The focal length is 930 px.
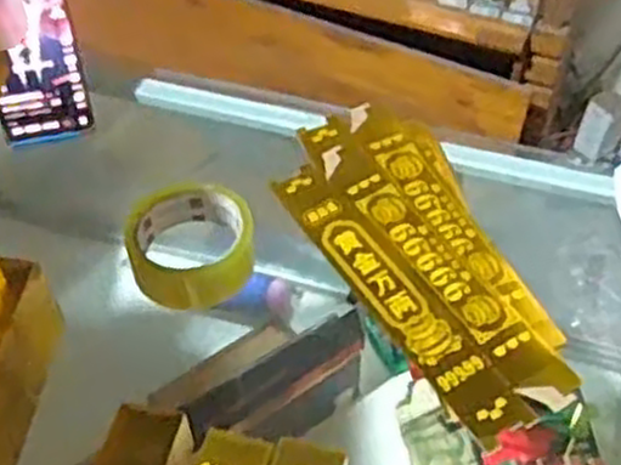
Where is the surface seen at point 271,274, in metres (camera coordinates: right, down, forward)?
(-0.041, 0.044, 0.970)

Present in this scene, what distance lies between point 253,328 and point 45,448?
23.5cm

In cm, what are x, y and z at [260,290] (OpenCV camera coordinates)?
(-5.0, 5.9, 94.2)

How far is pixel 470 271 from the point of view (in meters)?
0.66

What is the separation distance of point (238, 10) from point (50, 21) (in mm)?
974

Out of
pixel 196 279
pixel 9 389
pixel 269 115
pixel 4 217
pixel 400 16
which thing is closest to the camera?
pixel 9 389

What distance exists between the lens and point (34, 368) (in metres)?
0.65

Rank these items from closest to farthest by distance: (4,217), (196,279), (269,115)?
(196,279) < (269,115) < (4,217)

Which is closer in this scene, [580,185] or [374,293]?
[374,293]

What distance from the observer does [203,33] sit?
5.680ft

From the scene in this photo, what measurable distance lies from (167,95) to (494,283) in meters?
0.35

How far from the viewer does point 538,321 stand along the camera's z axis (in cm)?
62.8

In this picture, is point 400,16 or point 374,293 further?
point 400,16

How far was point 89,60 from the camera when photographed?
6.029 feet

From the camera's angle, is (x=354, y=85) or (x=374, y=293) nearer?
(x=374, y=293)

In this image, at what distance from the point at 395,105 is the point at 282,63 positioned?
22.6 cm

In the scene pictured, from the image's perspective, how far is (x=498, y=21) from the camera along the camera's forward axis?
1529 mm

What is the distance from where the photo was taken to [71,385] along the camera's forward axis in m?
0.94

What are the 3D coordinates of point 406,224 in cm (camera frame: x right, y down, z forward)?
(7.1, -0.6, 68.7)

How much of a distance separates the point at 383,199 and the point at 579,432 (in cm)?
30.9

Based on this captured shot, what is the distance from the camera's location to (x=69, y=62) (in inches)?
30.06

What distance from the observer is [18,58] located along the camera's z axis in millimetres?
751

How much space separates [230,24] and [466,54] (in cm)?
43.4
